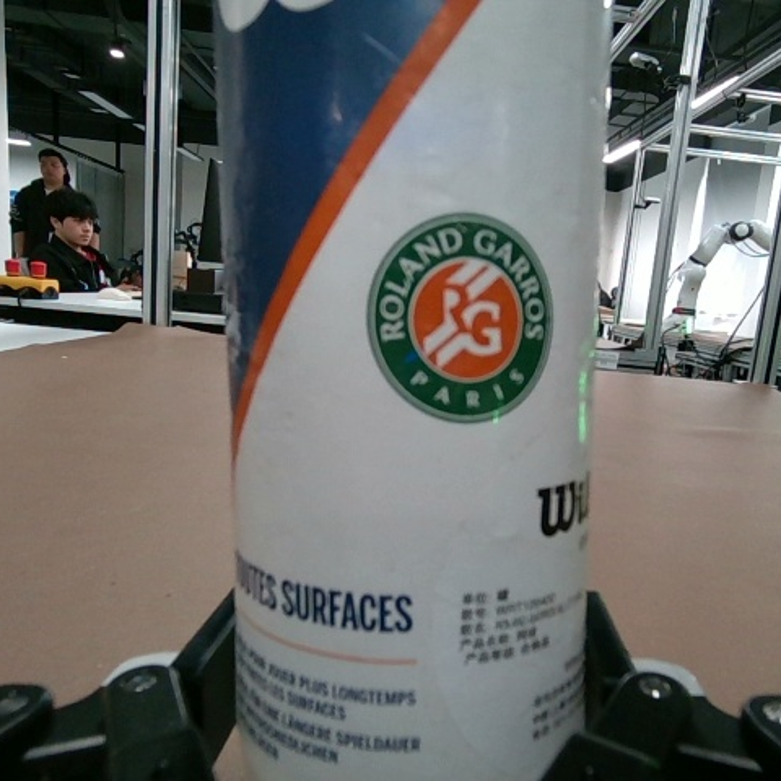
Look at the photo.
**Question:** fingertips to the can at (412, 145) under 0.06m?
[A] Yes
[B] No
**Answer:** B

